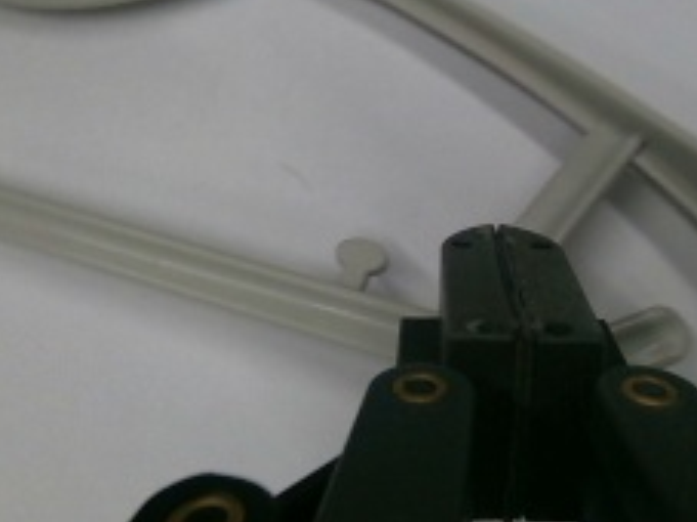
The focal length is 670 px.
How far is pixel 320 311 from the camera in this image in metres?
0.122

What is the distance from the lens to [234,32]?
0.165m

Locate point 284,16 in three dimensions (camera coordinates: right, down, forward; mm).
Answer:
(-15, -60, 164)

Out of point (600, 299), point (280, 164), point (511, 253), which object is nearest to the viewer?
point (511, 253)

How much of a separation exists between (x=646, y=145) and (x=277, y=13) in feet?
0.308

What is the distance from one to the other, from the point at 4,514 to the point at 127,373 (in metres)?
0.032

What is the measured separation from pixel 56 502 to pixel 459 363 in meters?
0.094

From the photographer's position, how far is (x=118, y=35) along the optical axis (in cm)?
16.9

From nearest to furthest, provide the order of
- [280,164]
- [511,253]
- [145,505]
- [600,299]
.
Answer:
[145,505], [511,253], [600,299], [280,164]

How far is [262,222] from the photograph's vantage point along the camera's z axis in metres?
0.146

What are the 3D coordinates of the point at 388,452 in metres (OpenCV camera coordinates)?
(0.004, 0.017, 0.061)

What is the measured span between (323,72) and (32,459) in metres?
0.100

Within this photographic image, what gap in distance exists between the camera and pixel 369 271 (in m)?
0.126

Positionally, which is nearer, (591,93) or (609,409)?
(609,409)

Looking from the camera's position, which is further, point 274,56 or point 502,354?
point 274,56

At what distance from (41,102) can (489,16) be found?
10.7 cm

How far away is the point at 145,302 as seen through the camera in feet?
0.471

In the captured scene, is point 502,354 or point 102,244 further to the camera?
point 102,244

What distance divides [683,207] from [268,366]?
0.088 meters

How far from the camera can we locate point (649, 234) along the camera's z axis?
0.131 m

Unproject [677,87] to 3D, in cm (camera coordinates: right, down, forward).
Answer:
(7.5, -4.0, 14.3)

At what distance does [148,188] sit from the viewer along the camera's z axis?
0.153m

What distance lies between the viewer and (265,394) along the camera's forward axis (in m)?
0.133
